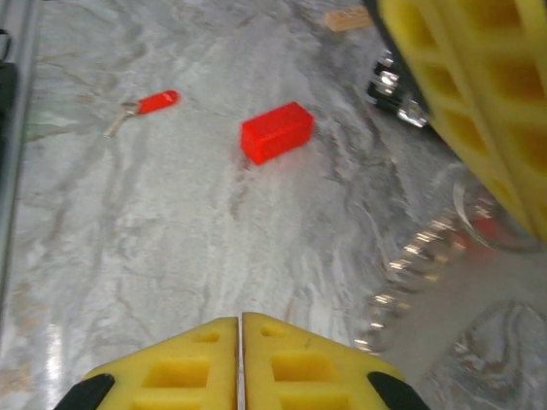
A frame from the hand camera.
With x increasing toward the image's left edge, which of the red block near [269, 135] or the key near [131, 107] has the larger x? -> the key
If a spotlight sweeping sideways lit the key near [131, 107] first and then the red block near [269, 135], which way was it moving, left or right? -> right
